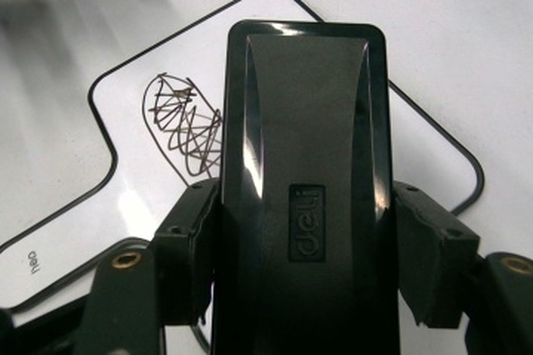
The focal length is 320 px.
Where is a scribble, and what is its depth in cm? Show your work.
Position in the image: (181, 119)
Edges: (159, 147), (211, 105)
Apparent size = sqrt((211 - 159)^2 + (147 - 105)^2) = 67 px
Physical size ≈ 4.1 cm
Distance = focal length * physical size / apparent size = 320 * 4.1 / 67 = 19.6 cm
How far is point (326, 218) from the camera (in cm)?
7.6
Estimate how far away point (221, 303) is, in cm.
7.4
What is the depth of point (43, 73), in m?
0.24
